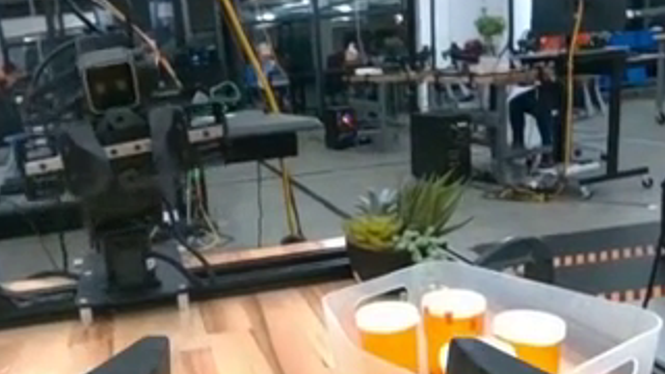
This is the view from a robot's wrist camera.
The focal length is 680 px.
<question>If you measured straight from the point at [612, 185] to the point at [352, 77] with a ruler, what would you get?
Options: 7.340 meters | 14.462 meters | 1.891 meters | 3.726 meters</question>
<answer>1.891 meters</answer>
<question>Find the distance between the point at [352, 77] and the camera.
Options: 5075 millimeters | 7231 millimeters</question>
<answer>5075 millimeters</answer>
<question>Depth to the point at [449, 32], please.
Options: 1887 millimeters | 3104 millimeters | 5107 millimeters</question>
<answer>5107 millimeters</answer>
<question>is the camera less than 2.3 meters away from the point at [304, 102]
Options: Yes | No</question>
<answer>No</answer>
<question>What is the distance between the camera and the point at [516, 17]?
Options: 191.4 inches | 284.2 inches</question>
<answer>191.4 inches</answer>
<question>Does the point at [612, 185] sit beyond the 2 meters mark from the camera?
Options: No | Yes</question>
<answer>Yes</answer>
